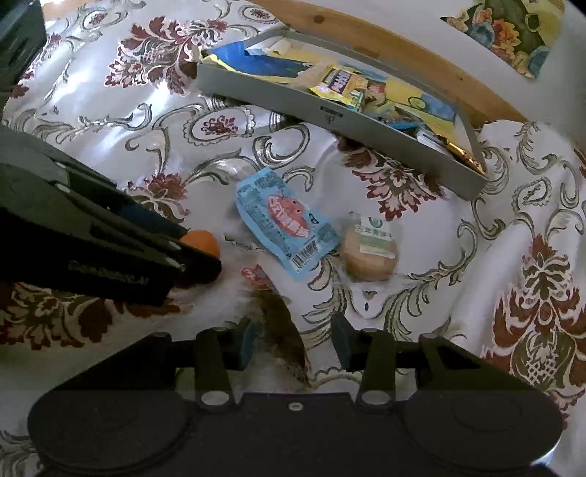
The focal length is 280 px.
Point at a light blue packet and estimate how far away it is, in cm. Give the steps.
Position in the image: (300, 236)
Opposite edges: (245, 179), (320, 258)
Apparent size = √((320 - 245)² + (258 - 179)²) = 109 px
Real size ≈ 8.9 cm
Depth = focal length × real size / apparent size = 280 × 8.9 / 109 = 22.9 cm
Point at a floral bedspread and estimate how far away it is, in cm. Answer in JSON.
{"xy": [491, 274], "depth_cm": 17.7}
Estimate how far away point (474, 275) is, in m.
0.190
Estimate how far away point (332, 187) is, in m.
0.250
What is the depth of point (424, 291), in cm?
21.3
